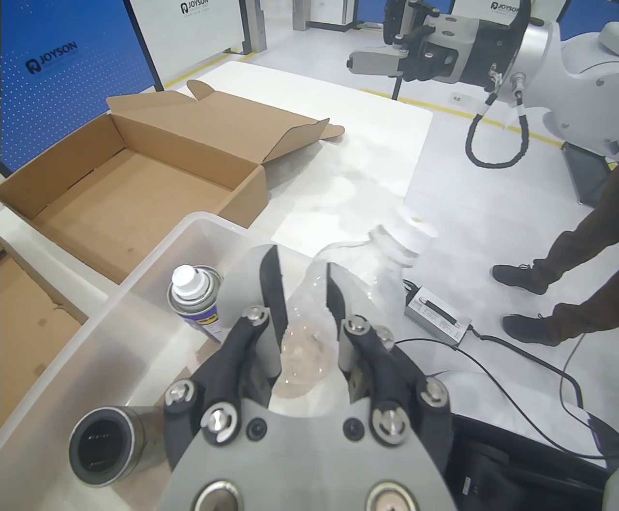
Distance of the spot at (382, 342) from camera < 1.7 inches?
no
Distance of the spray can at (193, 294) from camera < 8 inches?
yes
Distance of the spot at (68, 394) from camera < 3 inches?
no
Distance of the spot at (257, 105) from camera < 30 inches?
yes
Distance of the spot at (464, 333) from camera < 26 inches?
no
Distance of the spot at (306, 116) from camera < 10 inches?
no
